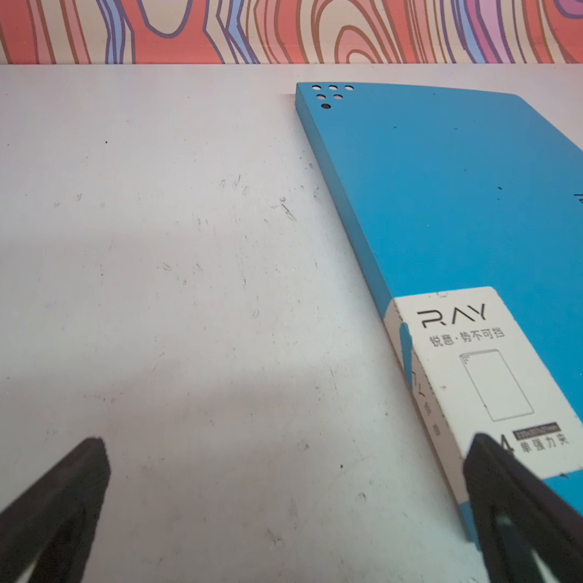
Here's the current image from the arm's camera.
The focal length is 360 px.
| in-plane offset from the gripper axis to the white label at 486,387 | Right by 3.5 inches / down by 1.1 inches. |
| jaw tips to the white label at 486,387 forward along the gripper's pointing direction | 2.0 inches. |
